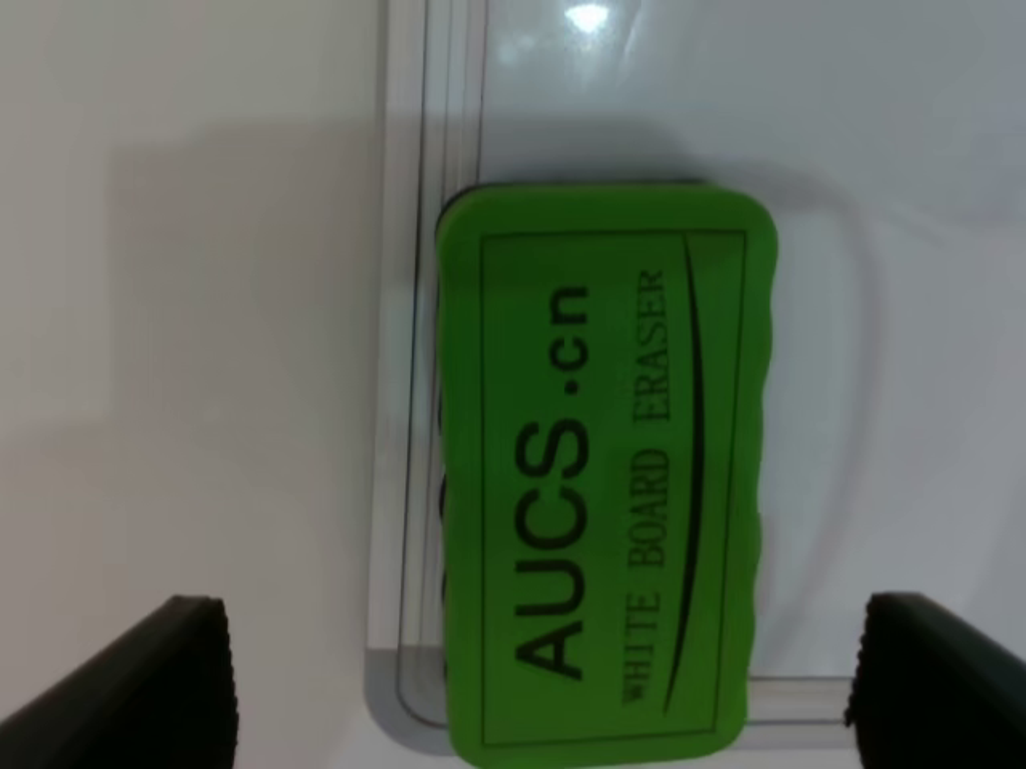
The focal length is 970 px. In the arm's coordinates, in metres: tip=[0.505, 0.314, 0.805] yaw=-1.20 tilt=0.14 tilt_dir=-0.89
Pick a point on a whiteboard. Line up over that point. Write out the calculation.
Whiteboard: at (896, 161)
Spot straight below the gripper: (510, 490)
Offset right in the image ≈ 0.074 m
Offset up in the image ≈ 0.047 m
Image right, in the arm's axes = (cos(yaw), sin(yaw)) = (cos(-1.20), sin(-1.20)) = (0.362, -0.932)
Image up, in the arm's axes = (-sin(yaw), cos(yaw)) = (0.932, 0.362)
Move = offset right × image right + offset up × image up = 0.074 × (0.362, -0.932) + 0.047 × (0.932, 0.362) = (0.071, -0.052) m
Goal = tip + move = (0.505, 0.314) + (0.071, -0.052) = (0.576, 0.262) m
Length of the move = √(0.071² + (-0.052)²) = 0.088 m
Lined up already (within 0.02 m)? 0.088 ≥ 0.02, so no
